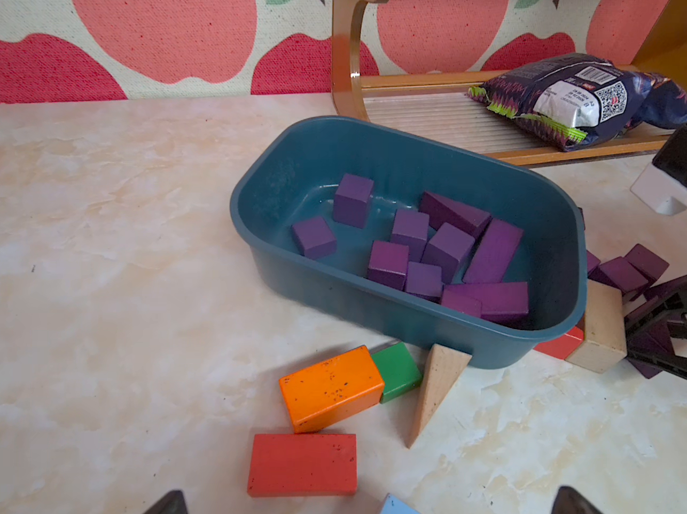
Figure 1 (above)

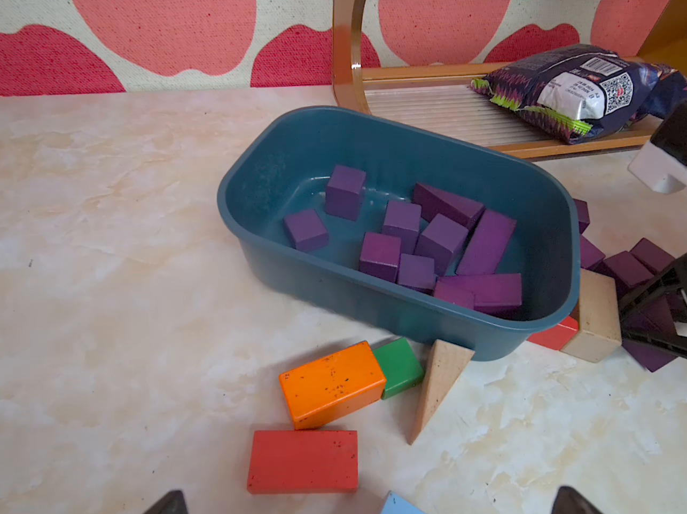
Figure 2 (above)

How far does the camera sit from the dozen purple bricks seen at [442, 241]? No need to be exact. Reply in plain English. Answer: The camera sees the dozen purple bricks seen at [442, 241] at a depth of 28 cm.
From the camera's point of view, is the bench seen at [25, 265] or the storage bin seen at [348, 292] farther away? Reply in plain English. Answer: Looking at the storage bin seen at [348, 292] and the bench seen at [25, 265], the one further back is the bench.
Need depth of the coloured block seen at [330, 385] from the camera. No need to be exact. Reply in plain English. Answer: The coloured block seen at [330, 385] sits 21 cm from the camera.
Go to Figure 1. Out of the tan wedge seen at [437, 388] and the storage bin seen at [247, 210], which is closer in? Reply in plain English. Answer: In the depth comparison of the tan wedge seen at [437, 388] and the storage bin seen at [247, 210], the closer one is the tan wedge.
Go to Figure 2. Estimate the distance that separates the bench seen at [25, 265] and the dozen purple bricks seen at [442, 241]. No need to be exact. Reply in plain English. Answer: The direct distance between the bench seen at [25, 265] and the dozen purple bricks seen at [442, 241] works out to 32 cm.
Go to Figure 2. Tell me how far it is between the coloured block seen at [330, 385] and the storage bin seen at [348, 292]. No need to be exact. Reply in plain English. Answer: The distance of the coloured block seen at [330, 385] from the storage bin seen at [348, 292] is about 6 cm.
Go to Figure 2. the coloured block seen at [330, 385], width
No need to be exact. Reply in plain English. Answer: The width across the coloured block seen at [330, 385] works out to 4 cm.
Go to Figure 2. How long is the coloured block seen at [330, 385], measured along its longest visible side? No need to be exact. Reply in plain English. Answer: The length of the coloured block seen at [330, 385] is about 6 cm.
